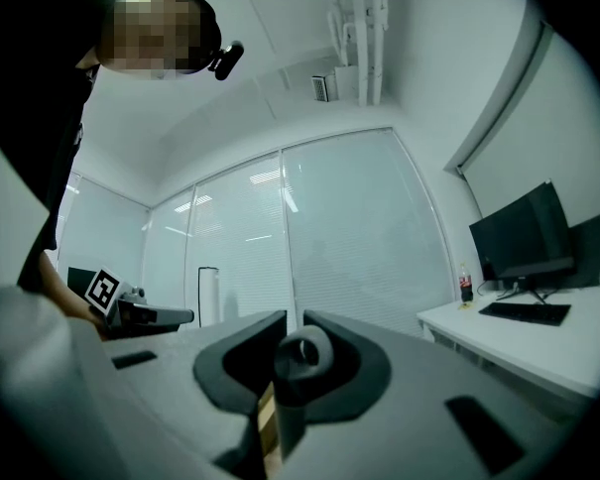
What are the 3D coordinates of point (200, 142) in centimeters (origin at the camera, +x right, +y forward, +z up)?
(-154.7, 184.4, 152.5)

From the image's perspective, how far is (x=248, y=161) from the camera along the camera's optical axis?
1.41 meters

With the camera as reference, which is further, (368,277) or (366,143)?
(366,143)

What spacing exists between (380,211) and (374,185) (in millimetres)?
218

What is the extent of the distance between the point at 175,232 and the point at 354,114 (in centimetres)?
240.6

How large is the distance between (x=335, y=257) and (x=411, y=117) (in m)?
1.65

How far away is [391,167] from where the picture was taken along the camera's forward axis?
3.426 feet

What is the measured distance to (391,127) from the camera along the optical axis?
1108 mm

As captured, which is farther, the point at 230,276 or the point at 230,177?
the point at 230,177

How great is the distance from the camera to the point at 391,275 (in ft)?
2.91

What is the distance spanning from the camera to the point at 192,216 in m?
1.46

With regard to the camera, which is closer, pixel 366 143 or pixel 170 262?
pixel 366 143

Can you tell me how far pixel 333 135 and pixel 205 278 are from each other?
159.9 centimetres

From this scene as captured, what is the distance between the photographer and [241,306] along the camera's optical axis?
3.576 feet

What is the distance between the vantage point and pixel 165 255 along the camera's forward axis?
145.8 centimetres

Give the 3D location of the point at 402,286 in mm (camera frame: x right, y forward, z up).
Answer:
(673, 853, -304)

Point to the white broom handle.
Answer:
[303,356]

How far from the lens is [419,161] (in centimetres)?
97.1
